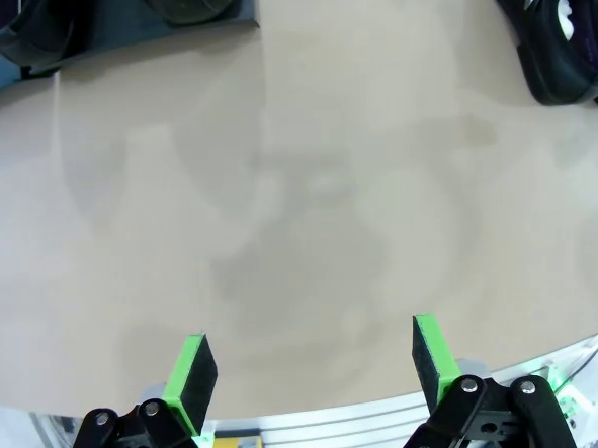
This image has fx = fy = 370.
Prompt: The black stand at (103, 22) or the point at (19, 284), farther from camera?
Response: the point at (19, 284)

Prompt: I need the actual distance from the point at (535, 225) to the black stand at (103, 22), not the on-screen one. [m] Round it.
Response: 0.48 m

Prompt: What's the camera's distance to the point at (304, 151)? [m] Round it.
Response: 0.34 m

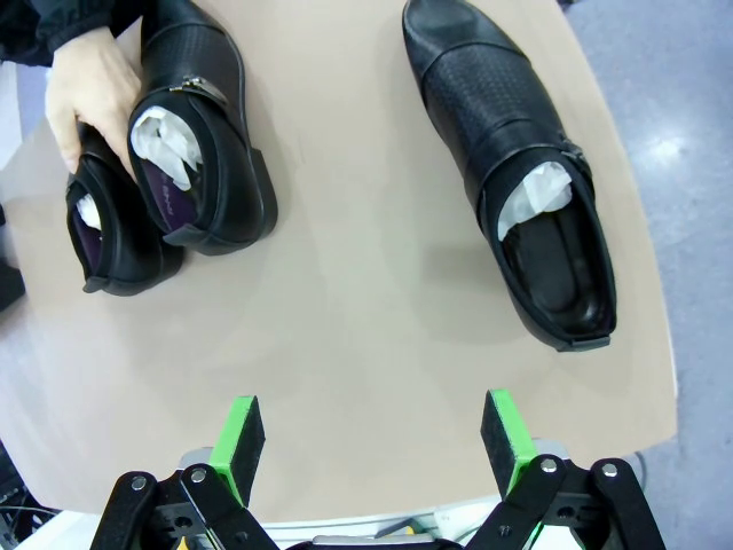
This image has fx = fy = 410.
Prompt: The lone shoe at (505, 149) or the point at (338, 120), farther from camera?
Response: the point at (338, 120)

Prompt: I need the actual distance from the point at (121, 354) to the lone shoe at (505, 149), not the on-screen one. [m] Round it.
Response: 0.46 m

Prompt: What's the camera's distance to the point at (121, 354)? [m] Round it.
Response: 0.44 m

